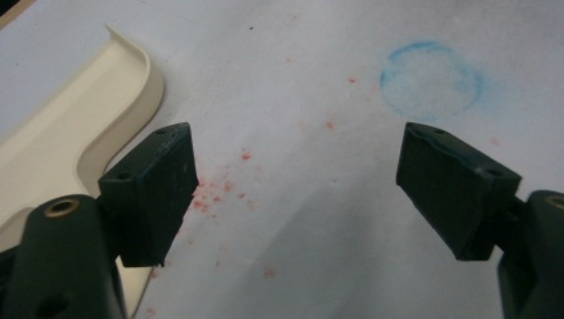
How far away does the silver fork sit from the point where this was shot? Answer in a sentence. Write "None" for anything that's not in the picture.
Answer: None
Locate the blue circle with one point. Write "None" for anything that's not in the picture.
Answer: x=431, y=81
